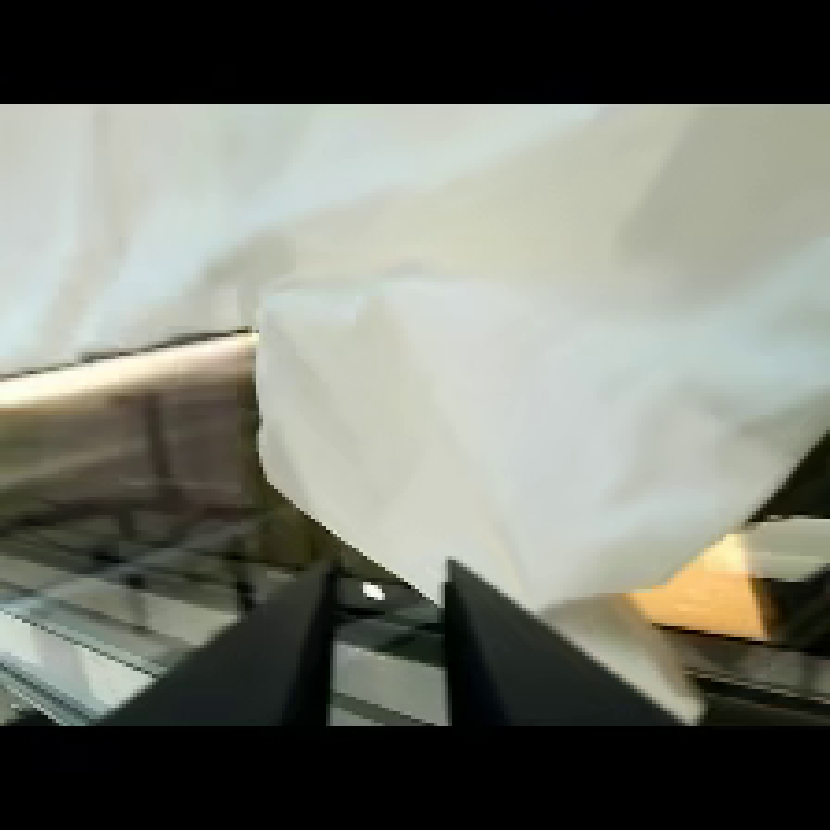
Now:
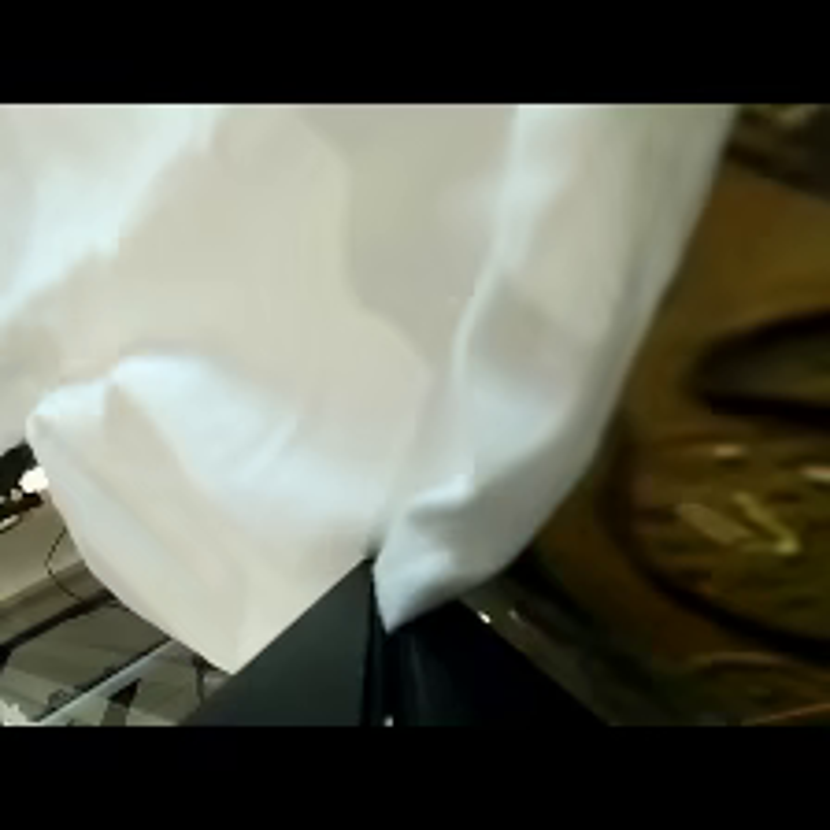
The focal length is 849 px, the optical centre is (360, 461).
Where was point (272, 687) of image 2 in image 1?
on the gripper
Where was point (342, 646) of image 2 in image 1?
on the gripper
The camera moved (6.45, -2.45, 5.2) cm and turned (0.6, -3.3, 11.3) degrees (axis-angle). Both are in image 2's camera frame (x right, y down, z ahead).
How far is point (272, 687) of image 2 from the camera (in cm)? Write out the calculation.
Same point in image 1: it moves with the camera, so can't triangulate
Depth by eye ≈ 10.7 cm
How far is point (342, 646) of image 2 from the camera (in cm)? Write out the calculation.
Same point in image 1: it moves with the camera, so can't triangulate
Depth by eye ≈ 12.2 cm
